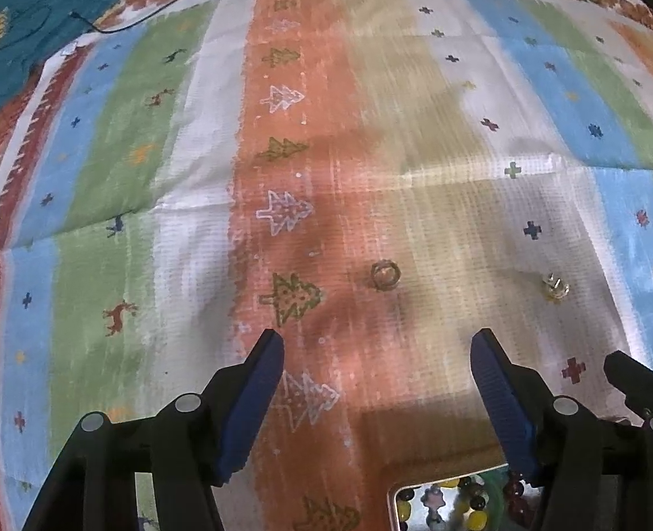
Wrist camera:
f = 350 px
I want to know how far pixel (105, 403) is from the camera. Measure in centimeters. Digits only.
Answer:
21.0
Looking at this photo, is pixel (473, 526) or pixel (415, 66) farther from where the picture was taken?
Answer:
pixel (415, 66)
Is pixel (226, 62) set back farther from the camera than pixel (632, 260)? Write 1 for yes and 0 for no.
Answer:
1
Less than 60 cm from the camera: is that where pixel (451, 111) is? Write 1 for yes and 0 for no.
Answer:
1
